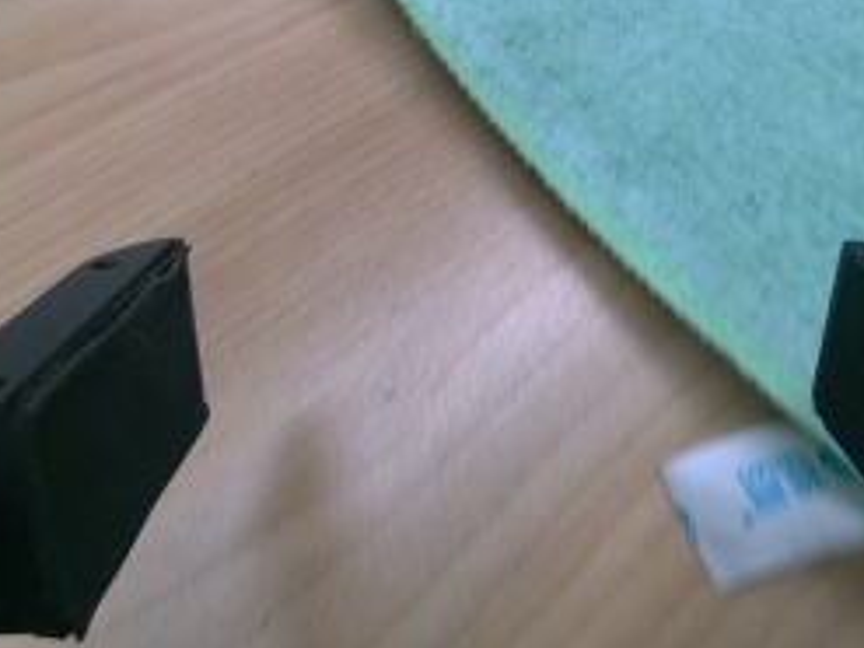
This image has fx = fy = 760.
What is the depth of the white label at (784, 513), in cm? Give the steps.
True size ≈ 2.1 cm
Endpoints: (756, 429), (801, 562)
Size in the image = √((801 − 756)² + (562 − 429)²) = 140 px
Distance from the camera = focal length × true size / size in the image = 760 × 2.1 / 140 = 11.4 cm
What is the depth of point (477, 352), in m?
0.132
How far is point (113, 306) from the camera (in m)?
0.080
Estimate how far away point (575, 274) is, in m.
0.138
